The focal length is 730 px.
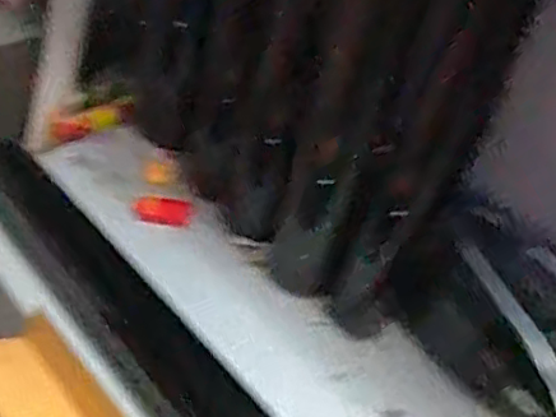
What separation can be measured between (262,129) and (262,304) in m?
0.306

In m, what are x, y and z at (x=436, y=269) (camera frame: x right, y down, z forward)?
(0.221, 0.087, 1.087)

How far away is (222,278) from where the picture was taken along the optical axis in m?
1.203

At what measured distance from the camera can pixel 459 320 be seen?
108.1cm

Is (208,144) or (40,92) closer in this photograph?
(208,144)

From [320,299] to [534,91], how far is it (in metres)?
0.424

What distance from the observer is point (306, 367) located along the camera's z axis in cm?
109.2

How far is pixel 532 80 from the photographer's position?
96.8cm

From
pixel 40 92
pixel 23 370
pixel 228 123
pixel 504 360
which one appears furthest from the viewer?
pixel 40 92

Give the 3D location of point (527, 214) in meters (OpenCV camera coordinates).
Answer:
(0.325, 0.008, 1.032)

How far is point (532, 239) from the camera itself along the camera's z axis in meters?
1.035

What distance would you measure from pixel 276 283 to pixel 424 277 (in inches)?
9.16

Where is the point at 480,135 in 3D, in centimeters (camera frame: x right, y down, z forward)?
(26.2, -9.6, 101.8)

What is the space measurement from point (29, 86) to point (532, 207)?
1.083m

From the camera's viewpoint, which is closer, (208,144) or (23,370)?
(23,370)

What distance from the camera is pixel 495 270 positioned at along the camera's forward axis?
106.1 centimetres

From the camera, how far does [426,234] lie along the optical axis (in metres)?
1.083

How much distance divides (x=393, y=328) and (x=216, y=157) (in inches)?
17.40

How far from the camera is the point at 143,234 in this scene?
1.237 m

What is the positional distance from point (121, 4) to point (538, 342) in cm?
91.7

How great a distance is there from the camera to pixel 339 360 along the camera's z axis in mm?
1098

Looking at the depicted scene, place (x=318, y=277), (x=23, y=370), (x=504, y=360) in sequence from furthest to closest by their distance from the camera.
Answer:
(x=318, y=277) > (x=504, y=360) > (x=23, y=370)
